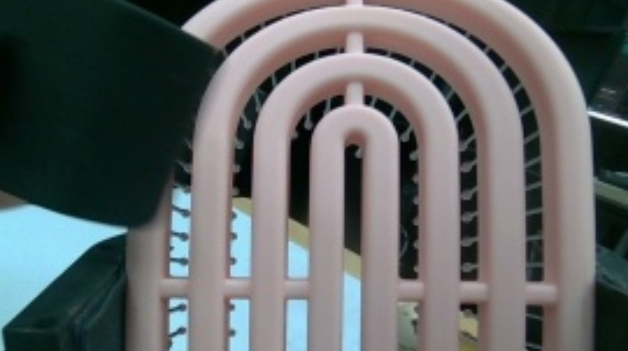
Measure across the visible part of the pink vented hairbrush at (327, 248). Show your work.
True size ≈ 7.0 cm
Endpoints: (129, 248), (591, 248)
Apparent size = 591 − 129 = 462 px
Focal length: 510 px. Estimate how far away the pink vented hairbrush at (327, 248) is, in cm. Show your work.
Distance = focal length × true size ÷ apparent size = 510 × 7.0 ÷ 462 = 7.7 cm
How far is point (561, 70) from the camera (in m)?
0.08
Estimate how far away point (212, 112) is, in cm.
7.9
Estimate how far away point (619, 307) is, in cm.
7.1
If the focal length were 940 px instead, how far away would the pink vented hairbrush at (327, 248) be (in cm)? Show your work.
Distance = focal length × true size ÷ apparent size = 940 × 7.0 ÷ 462 = 14.2 cm
